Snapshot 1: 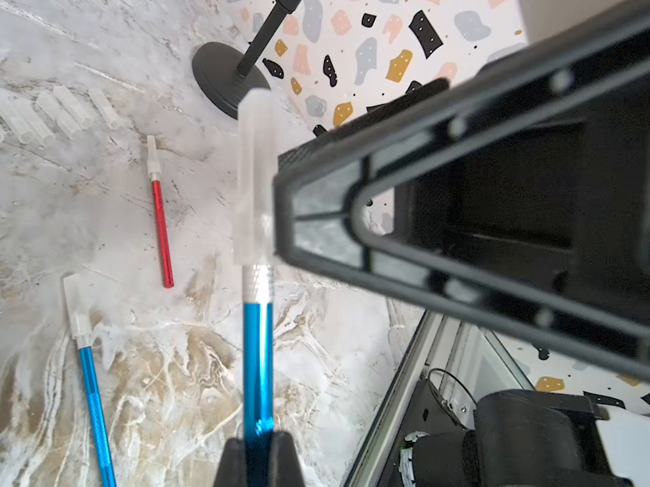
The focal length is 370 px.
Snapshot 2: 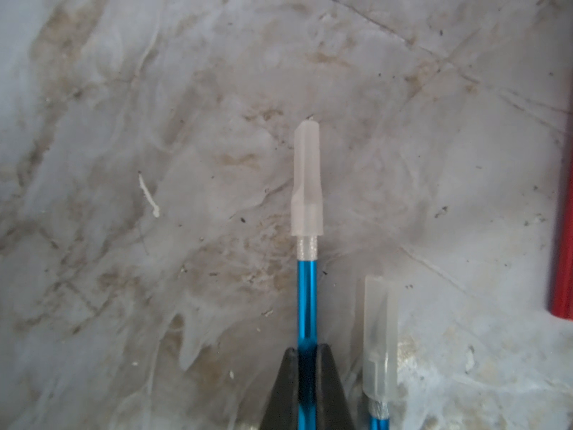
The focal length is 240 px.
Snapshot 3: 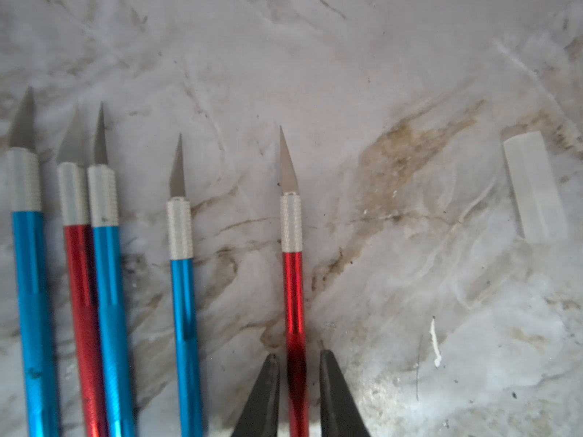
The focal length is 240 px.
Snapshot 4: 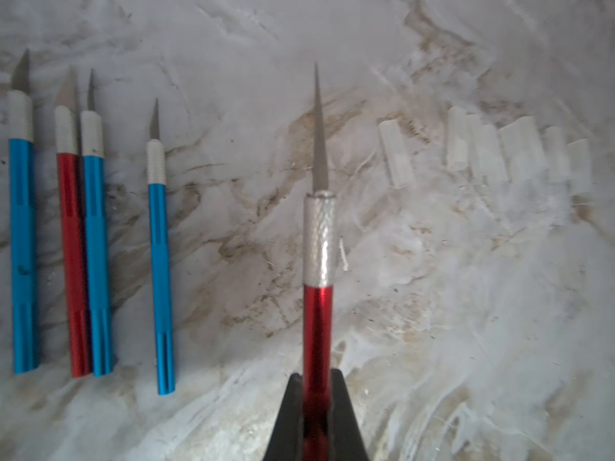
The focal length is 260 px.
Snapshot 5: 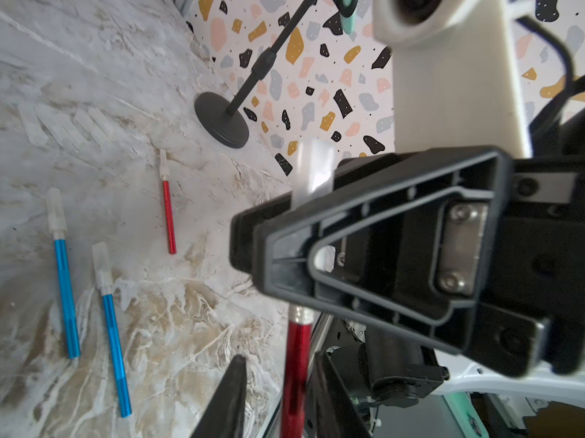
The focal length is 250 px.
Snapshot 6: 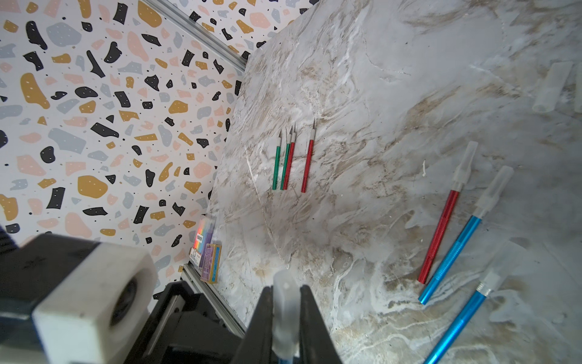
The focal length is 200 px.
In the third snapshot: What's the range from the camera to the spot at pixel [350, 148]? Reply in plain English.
10cm from the camera.
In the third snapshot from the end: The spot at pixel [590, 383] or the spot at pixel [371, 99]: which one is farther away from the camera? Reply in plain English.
The spot at pixel [590, 383], by depth.
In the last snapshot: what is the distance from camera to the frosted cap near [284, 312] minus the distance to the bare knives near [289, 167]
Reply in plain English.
Depth difference is -34cm.
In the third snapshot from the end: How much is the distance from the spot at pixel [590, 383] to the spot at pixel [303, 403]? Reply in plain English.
Straight line: 26cm.
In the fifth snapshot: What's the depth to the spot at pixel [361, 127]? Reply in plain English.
Around 57cm.
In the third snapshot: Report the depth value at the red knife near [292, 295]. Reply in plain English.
That's 9cm.
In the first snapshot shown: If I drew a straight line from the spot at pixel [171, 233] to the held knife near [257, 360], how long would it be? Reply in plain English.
Straight line: 25cm.
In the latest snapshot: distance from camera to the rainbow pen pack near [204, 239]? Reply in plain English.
61cm from the camera.
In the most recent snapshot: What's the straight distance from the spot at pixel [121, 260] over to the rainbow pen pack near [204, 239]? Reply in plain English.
Around 56cm, point to point.
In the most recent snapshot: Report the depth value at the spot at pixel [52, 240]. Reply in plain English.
About 8cm from the camera.
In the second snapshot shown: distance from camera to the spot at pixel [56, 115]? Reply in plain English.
11cm from the camera.
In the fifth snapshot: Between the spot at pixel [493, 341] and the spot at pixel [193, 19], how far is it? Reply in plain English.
My estimate is 80cm.
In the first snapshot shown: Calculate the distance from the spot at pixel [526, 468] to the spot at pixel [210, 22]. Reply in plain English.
roughly 57cm
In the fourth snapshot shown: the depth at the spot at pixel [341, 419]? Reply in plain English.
About 7cm from the camera.
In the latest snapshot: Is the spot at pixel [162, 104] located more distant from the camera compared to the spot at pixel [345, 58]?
yes
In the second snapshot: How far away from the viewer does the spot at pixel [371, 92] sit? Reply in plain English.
I'd say 10cm.
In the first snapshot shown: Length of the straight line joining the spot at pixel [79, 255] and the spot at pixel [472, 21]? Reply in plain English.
Looks like 53cm.
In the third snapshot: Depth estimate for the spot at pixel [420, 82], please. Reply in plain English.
The depth is 10cm.
